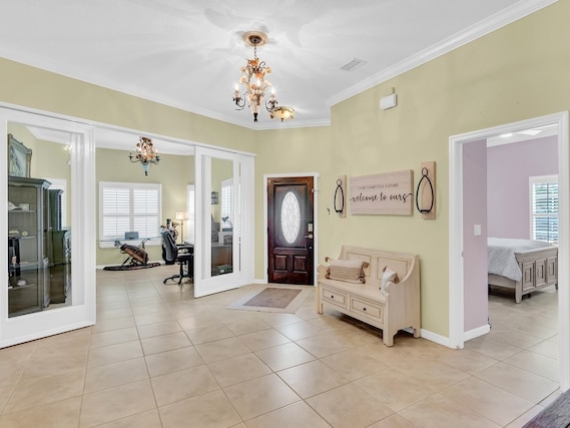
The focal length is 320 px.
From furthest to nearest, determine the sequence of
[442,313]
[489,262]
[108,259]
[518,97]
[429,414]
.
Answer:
[108,259] > [489,262] > [442,313] > [518,97] > [429,414]

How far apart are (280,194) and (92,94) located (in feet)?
11.0

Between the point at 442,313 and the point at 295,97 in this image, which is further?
the point at 295,97

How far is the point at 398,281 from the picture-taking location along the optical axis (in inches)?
134

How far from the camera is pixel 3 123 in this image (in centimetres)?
340

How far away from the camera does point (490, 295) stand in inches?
202

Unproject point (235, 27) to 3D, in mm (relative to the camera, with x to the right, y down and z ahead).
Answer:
(-463, -1770, 3029)

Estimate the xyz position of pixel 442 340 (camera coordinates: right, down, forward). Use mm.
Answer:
(1661, 1331, 3289)

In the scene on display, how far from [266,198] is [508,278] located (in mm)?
4241

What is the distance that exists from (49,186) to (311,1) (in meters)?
3.71

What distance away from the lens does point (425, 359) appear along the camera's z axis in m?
2.98

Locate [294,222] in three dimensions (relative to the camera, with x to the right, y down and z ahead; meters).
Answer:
(0.18, 0.15, 6.12)

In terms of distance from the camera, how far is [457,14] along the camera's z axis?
2783 millimetres

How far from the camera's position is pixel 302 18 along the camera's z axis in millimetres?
2875

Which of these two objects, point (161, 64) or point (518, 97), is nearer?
point (518, 97)

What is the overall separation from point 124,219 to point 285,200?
187 inches

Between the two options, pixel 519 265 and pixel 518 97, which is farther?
pixel 519 265

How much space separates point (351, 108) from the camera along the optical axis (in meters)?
4.49

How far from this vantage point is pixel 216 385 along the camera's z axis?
2.60m

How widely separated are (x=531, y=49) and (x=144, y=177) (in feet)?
27.6

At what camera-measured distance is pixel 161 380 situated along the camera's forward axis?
270 cm

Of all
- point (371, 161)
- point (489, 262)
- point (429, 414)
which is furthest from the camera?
point (489, 262)

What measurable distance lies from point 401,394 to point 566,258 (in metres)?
1.65
